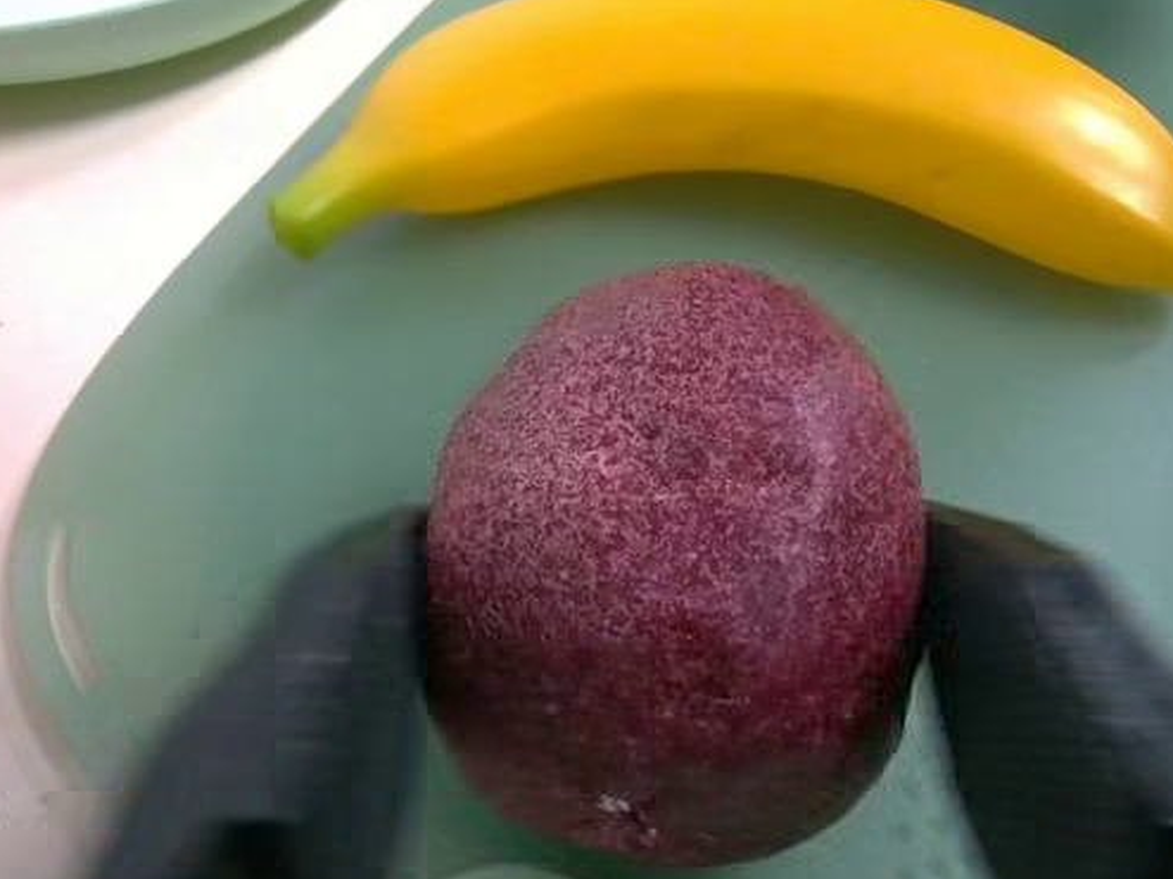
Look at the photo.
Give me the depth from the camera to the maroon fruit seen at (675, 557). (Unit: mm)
82 millimeters.
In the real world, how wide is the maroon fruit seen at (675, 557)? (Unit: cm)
4.9 centimeters.
